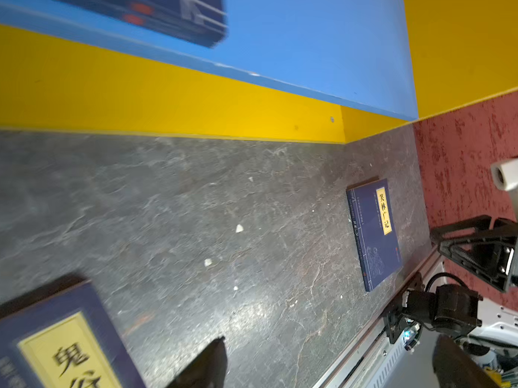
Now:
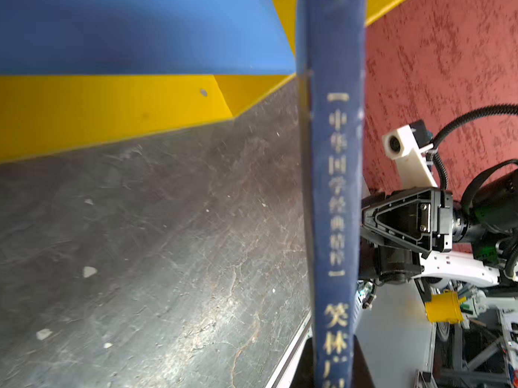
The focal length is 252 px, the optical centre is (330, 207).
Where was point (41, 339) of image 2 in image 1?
[205, 265]
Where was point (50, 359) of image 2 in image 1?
[206, 282]
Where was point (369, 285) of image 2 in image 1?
[415, 328]
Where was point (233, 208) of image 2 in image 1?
[329, 215]
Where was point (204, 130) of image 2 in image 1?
[324, 147]
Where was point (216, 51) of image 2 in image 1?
[378, 96]
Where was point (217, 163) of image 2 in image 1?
[327, 176]
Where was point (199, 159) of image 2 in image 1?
[316, 168]
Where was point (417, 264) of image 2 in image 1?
[474, 317]
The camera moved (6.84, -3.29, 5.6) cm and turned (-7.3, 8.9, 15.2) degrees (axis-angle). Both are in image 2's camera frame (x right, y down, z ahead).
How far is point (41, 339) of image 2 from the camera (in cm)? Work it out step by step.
Match in image 1: (205, 265)
Lens distortion: small, but non-square pixels can throw off triangulation
Depth by eye ≈ 19.3 cm
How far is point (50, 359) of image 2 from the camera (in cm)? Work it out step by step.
Match in image 1: (206, 282)
Lens distortion: small, but non-square pixels can throw off triangulation
Depth by eye ≈ 19.5 cm
